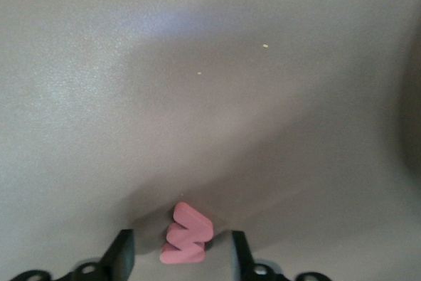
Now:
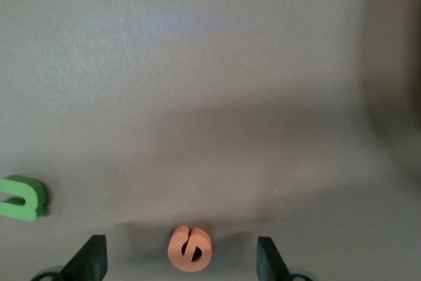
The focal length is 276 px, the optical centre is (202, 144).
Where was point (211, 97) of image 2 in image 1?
[279, 231]
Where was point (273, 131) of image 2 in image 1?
[341, 240]
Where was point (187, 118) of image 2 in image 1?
[262, 252]
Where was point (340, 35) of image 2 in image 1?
[382, 151]
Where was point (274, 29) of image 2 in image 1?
[321, 163]
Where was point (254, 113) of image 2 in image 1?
[320, 231]
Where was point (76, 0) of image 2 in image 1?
[135, 191]
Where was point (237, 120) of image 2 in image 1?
[306, 241]
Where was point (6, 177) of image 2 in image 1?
out of view
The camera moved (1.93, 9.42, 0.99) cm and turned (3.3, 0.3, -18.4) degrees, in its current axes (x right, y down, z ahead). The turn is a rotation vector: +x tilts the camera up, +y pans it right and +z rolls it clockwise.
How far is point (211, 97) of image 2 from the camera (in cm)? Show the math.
Same point in image 1: (279, 231)
Lens distortion: small
With the camera's turn undone = (279, 231) rotated by (-3.3, -0.3, 18.4) degrees = (245, 269)
Disparity in y = 269 − 97 = 172 px
Pixels from centre = 269 − 144 = 125 px
Depth = (focal length × move down − pixels from centre × move ahead) ÷ disparity = (276 × 9.42 − 125 × 0.99) ÷ 172 = (2599.92 − 123.75) ÷ 172 = 2476.17 ÷ 172 = 14.4 cm
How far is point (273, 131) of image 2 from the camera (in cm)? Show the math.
Same point in image 1: (341, 240)
Lens distortion: small
With the camera's turn undone = (341, 240) rotated by (-3.3, -0.3, 18.4) degrees = (302, 298)
Disparity in y = 298 − 131 = 167 px
Pixels from centre = 298 − 144 = 154 px
Depth = (focal length × move down − pixels from centre × move ahead) ÷ disparity = (276 × 9.42 − 154 × 0.99) ÷ 167 = (2599.92 − 152.46) ÷ 167 = 2447.46 ÷ 167 = 14.7 cm
